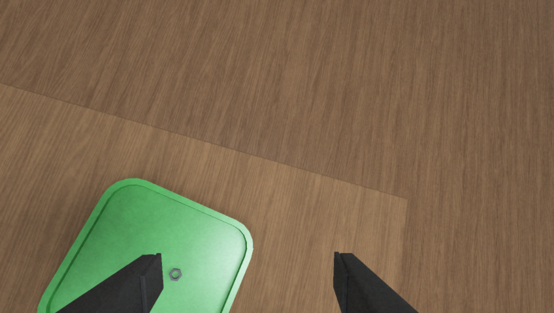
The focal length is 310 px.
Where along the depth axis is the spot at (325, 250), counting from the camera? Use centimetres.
43.3
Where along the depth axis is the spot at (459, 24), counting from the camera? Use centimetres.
177.3
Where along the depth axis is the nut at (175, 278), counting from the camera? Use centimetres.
36.7
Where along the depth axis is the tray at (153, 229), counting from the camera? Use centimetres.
37.8
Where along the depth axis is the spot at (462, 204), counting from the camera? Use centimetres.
151.2
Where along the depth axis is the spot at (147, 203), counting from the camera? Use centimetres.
38.2
